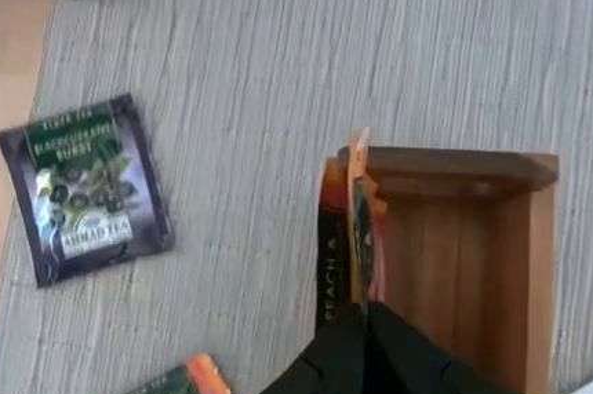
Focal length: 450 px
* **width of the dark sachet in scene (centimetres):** 6
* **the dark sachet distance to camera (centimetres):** 20
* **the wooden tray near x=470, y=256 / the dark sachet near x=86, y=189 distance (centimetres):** 18
